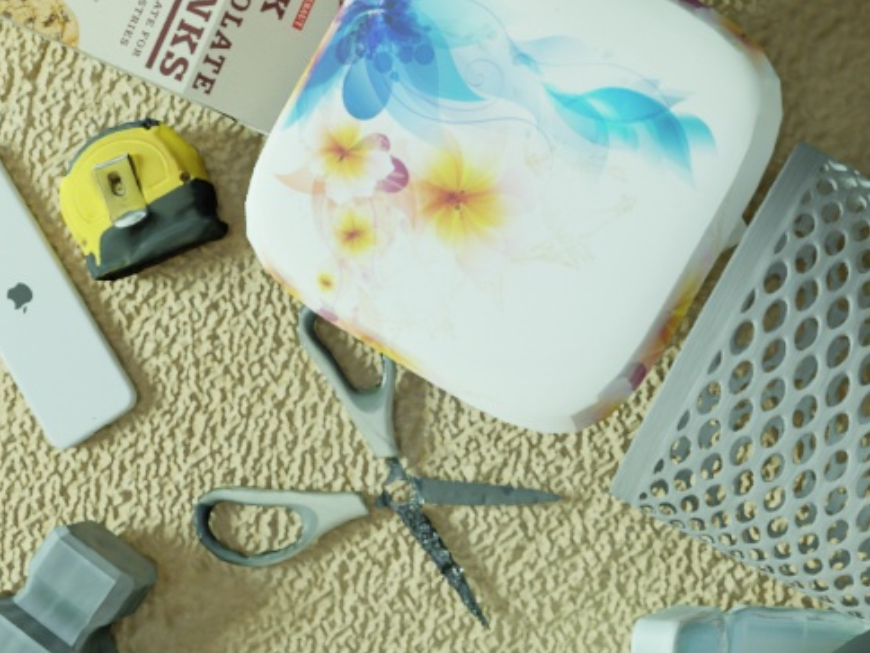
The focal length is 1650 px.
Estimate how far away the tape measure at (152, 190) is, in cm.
73.9
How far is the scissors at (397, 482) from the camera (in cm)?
72.9
